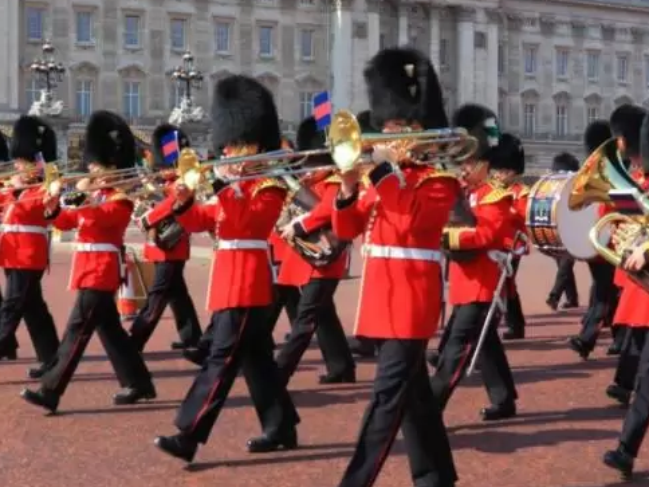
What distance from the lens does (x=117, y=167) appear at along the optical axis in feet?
27.1

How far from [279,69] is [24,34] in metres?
11.5

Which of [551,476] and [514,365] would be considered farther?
[514,365]

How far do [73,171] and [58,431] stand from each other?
10.5ft

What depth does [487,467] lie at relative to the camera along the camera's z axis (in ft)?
20.2

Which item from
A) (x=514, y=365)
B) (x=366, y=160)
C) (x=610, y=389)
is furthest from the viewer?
(x=514, y=365)

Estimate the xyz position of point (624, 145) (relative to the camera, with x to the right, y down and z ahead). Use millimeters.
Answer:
(1879, -615, 8388)

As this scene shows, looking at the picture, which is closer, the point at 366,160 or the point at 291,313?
the point at 366,160

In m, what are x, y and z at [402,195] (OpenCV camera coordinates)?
(0.30, -0.18, 5.18)

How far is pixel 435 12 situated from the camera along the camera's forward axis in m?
64.9

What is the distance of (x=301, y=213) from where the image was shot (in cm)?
631

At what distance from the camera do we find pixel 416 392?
16.9 ft

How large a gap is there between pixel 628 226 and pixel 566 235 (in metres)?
2.66

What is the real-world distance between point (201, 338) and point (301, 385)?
3.11ft

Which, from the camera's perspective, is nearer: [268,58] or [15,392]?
[15,392]

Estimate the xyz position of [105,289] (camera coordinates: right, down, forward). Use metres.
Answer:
(-1.16, 0.24, 7.31)

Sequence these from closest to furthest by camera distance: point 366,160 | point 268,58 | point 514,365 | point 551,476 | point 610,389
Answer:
point 366,160, point 551,476, point 610,389, point 514,365, point 268,58

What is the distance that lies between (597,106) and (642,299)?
66758mm

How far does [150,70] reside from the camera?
59693 mm

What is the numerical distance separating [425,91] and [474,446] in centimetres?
201

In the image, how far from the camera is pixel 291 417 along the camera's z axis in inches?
257

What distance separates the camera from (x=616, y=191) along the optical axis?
220 inches

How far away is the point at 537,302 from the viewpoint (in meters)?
14.2
